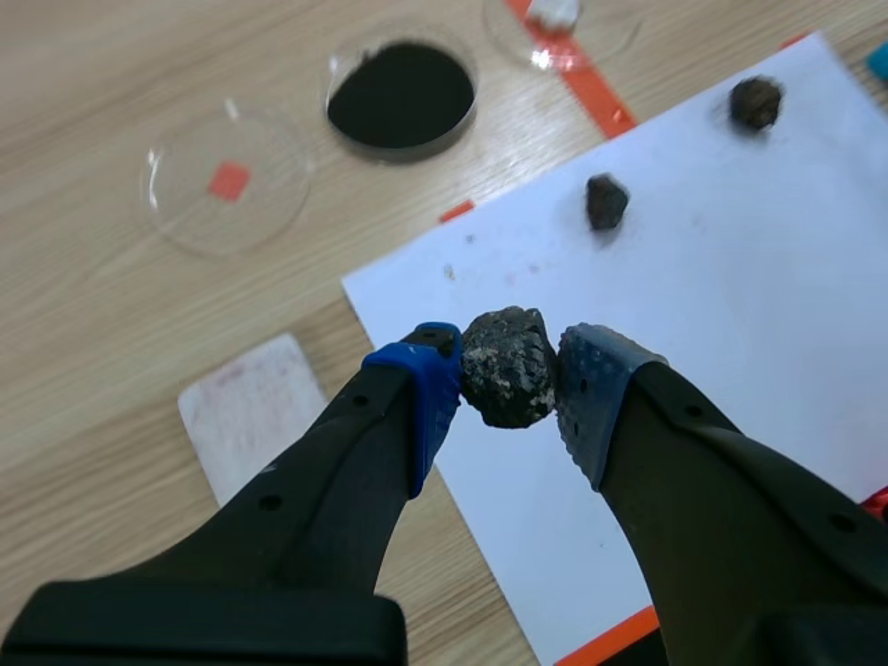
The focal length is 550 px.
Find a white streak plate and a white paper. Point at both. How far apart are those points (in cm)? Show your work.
White streak plate: pixel (258, 408), depth ≈ 24.6 cm
White paper: pixel (722, 293), depth ≈ 26.4 cm
Offset across the image ≈ 22.5 cm
Depth offset = 26.4 - 24.6 = 1.8 cm
Distance = √(offset across the image² + depth offset²) = √(22.5² + 1.8²) = 22.6 cm
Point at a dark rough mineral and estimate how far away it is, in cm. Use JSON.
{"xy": [508, 364], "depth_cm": 12.8}
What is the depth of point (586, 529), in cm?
23.9
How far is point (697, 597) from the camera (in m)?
0.089
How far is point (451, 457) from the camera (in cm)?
25.0
